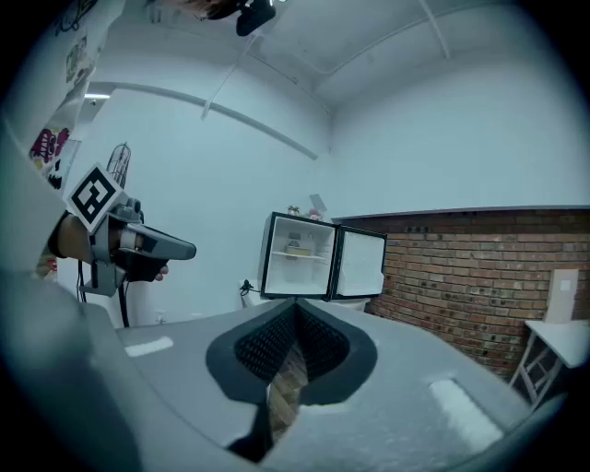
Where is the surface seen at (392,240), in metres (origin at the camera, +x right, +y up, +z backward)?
(0.815, -0.067, -1.041)

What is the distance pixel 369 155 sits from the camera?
112.2cm

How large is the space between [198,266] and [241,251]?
1.111 feet

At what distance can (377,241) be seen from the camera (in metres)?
0.875

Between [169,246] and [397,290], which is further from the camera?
[397,290]

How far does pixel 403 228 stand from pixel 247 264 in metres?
1.307

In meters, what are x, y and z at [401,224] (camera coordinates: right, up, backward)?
(0.872, 0.064, -0.990)

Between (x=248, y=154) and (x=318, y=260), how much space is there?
1.034 metres

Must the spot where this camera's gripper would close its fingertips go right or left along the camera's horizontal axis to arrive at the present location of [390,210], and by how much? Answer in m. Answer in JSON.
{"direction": "right", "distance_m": 0.736}

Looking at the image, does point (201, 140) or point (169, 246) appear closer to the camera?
point (169, 246)

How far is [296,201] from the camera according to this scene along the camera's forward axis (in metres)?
1.343

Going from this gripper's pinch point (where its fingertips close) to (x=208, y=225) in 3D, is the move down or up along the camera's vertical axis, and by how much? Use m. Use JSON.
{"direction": "up", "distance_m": 0.103}

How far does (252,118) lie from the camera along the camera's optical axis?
0.988 meters

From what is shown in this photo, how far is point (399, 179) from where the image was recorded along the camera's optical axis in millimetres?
897

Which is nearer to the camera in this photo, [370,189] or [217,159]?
[217,159]

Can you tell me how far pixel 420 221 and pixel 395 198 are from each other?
0.274 m

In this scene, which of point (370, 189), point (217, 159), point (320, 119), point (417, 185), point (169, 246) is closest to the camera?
point (169, 246)

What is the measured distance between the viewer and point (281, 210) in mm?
1257

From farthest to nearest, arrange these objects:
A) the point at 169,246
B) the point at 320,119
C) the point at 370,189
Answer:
the point at 320,119
the point at 370,189
the point at 169,246

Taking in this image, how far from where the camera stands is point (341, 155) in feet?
4.584

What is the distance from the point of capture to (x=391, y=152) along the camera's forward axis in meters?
0.947

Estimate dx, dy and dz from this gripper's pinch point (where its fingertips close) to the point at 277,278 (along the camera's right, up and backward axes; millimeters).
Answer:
(-117, -268, -819)

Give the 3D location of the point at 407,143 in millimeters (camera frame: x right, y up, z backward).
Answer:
(898, 720, -832)

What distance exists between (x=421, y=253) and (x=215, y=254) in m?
1.557

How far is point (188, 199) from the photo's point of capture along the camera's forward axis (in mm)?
833

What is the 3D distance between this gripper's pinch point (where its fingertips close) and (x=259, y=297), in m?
0.699

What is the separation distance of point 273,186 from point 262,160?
0.255 meters
